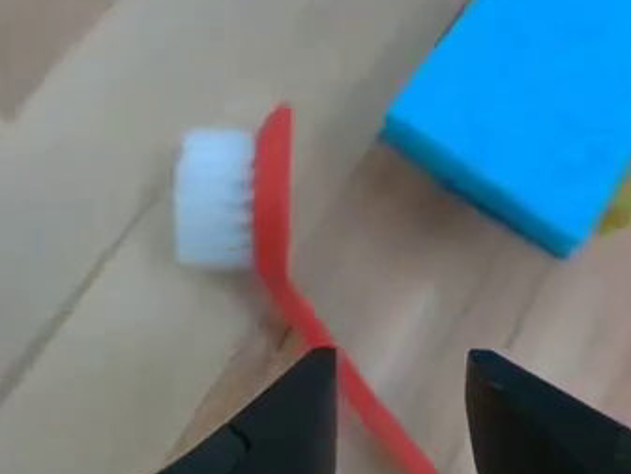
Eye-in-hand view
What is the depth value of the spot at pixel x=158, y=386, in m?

0.178 meters or so.

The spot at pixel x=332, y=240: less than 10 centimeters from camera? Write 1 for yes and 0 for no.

0

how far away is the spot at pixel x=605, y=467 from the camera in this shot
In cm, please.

6.2 centimeters from the camera.

